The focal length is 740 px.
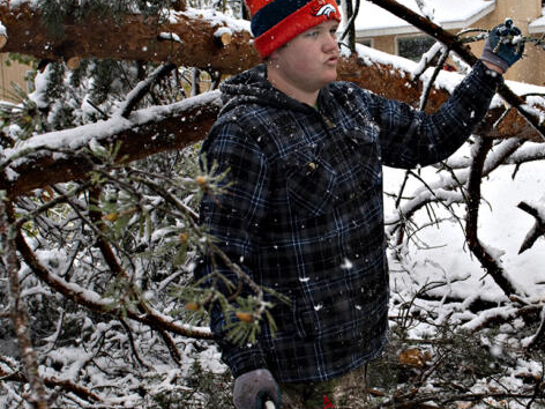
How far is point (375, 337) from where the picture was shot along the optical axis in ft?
7.74

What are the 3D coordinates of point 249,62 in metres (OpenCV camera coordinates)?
(-0.09, -0.64, 3.44)

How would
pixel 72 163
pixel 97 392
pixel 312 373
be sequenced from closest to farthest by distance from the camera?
pixel 312 373, pixel 72 163, pixel 97 392

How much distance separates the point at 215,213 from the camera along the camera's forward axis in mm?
2111

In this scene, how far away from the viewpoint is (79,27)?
9.57ft

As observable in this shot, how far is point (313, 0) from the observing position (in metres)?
2.33

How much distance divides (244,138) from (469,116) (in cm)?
93

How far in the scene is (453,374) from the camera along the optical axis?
14.5 ft

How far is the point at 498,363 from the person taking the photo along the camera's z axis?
14.9 ft

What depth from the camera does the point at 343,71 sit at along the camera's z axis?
3.59m

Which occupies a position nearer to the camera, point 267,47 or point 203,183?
point 203,183

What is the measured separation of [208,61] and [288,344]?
5.28 feet

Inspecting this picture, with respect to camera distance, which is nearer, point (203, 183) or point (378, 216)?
point (203, 183)

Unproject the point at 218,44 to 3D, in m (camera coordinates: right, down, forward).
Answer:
(-0.22, -0.69, 3.31)

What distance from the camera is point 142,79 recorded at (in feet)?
12.3

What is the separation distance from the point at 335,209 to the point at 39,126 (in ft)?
2.89

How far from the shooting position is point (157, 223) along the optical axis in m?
1.49

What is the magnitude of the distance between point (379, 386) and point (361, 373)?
6.98ft

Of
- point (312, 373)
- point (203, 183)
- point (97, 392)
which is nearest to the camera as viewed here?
point (203, 183)

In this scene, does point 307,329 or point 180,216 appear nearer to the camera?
point 180,216

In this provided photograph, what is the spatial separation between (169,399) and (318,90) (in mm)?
2541

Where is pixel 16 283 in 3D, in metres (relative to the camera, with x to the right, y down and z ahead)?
(-0.39, 0.12, 1.22)

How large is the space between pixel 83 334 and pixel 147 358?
447 mm
